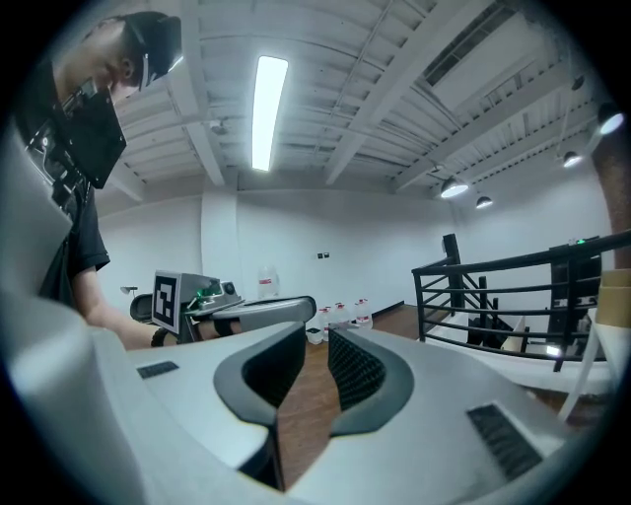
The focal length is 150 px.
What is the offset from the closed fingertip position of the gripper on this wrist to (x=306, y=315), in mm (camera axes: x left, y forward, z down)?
(3, 36, 13)

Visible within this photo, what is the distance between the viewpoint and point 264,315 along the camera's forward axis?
0.14m

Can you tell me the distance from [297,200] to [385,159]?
192.2 centimetres

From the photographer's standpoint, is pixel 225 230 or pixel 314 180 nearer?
pixel 225 230

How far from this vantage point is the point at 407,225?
3.25 metres

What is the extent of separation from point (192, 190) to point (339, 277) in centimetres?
291.0

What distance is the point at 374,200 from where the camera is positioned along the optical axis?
3.05 m

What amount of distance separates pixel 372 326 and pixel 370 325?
0.08 meters

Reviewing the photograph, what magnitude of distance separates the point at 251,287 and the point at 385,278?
2.50 m

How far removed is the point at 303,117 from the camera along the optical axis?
1492 mm

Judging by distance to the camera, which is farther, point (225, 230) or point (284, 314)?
point (225, 230)

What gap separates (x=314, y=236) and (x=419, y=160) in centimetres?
272.5

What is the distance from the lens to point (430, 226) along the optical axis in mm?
3561

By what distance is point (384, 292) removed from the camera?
9.132 ft

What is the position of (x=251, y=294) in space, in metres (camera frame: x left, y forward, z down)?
(0.963, 2.092, 0.681)

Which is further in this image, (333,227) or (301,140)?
(333,227)

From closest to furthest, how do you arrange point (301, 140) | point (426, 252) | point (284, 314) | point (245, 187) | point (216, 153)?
1. point (284, 314)
2. point (216, 153)
3. point (301, 140)
4. point (245, 187)
5. point (426, 252)

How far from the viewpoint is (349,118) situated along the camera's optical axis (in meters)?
1.56

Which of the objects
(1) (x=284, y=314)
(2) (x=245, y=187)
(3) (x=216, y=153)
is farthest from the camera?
(2) (x=245, y=187)

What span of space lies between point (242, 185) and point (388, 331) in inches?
130.85

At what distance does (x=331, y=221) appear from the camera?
2677mm

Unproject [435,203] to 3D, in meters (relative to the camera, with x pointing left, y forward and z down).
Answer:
(-3.779, 3.869, -1.444)

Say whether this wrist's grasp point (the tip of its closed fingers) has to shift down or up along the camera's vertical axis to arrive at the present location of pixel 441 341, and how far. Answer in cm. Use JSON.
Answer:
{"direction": "down", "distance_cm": 96.3}

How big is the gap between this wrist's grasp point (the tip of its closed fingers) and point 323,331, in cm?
234.5

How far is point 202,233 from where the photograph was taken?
6.025 ft

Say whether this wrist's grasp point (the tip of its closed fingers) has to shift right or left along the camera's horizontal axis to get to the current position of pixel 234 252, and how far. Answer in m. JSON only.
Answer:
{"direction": "left", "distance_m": 1.153}

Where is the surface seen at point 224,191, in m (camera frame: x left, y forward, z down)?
(1.421, 2.018, -0.891)
